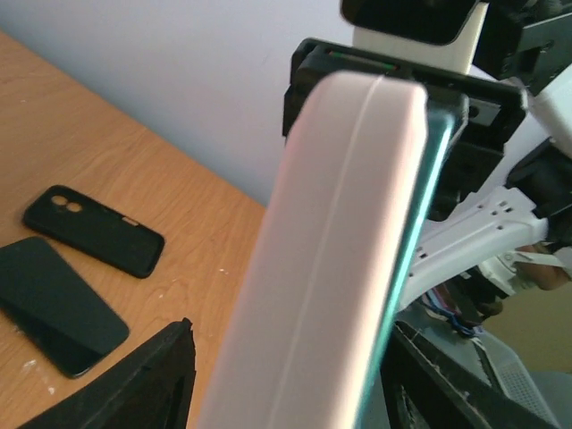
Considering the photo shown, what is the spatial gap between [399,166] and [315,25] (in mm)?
595

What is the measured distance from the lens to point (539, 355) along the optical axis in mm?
2571

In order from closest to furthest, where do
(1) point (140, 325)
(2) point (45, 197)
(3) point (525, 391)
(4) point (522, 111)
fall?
(4) point (522, 111)
(1) point (140, 325)
(2) point (45, 197)
(3) point (525, 391)

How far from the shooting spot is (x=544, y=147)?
38.6cm

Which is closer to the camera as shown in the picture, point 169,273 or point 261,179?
point 169,273

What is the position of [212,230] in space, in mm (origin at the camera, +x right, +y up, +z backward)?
(-114, -23, -562)

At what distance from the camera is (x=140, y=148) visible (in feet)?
1.941

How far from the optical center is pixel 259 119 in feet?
2.183

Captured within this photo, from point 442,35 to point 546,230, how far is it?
0.341 m

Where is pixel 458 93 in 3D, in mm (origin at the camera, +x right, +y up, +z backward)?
(72, 50, -141)

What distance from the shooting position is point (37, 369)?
11.56 inches

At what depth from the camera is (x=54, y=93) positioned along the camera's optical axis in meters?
0.553

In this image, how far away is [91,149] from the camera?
0.517 meters

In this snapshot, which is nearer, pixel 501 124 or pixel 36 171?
pixel 501 124

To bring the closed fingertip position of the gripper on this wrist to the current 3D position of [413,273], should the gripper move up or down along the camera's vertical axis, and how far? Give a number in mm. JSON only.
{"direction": "down", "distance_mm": 32}

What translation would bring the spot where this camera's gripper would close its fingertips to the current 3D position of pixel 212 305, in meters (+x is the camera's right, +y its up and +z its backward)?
(-0.094, -0.082, -0.361)

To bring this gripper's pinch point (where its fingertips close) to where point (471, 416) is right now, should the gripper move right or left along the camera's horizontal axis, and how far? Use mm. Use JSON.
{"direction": "right", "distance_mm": 27}

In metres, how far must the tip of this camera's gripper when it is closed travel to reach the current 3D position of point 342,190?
0.048

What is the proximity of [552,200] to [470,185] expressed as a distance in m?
0.274

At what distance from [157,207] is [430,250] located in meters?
0.379

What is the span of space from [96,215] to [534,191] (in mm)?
511

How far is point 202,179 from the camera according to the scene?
0.641 metres

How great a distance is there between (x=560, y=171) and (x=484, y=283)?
109.9 cm

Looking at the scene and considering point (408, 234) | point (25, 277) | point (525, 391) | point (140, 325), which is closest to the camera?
point (408, 234)

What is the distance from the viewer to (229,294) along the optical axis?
489 mm

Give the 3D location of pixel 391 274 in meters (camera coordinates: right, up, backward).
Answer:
(0.022, -0.012, -0.070)

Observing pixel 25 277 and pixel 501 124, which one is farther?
pixel 25 277
